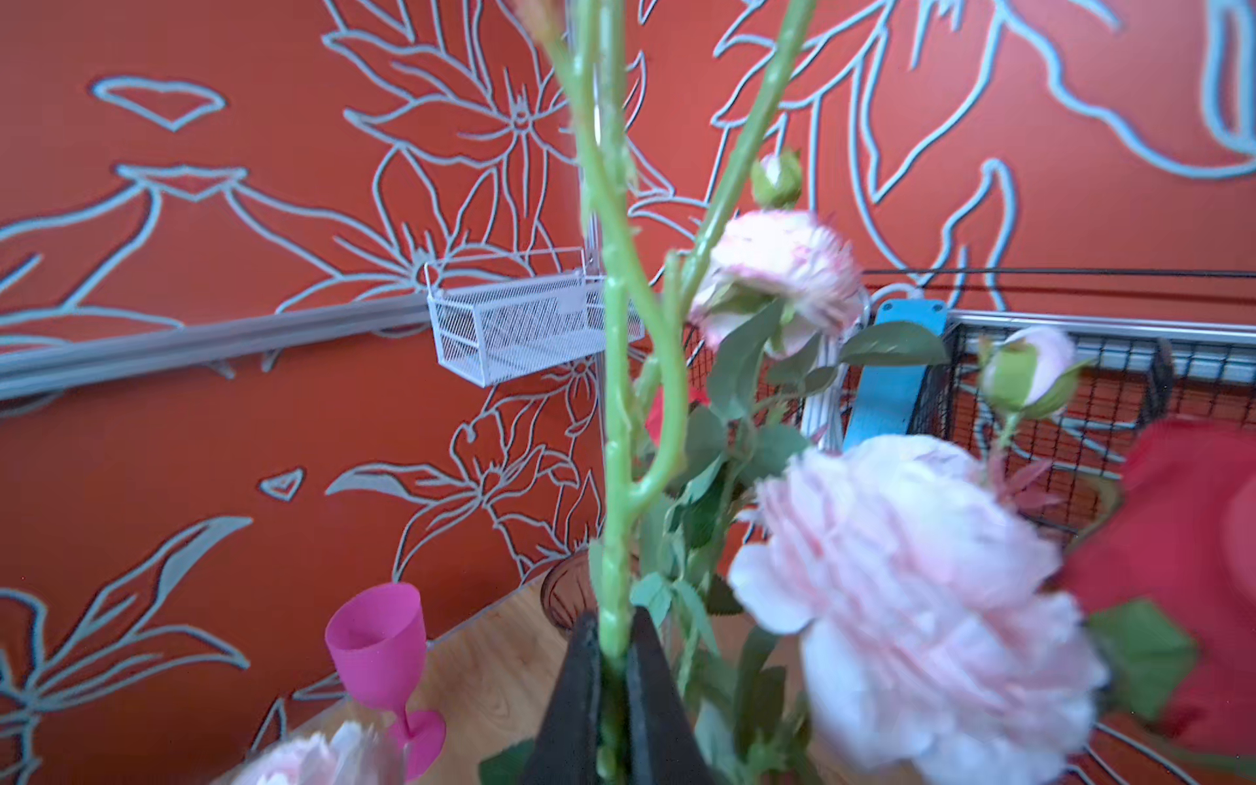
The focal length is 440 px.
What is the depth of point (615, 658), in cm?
8.0
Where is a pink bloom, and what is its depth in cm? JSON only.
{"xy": [952, 668], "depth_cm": 8.6}
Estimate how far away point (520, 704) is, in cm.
51.3
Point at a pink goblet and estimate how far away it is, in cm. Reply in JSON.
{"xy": [368, 658], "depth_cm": 39.7}
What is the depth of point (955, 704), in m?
0.09
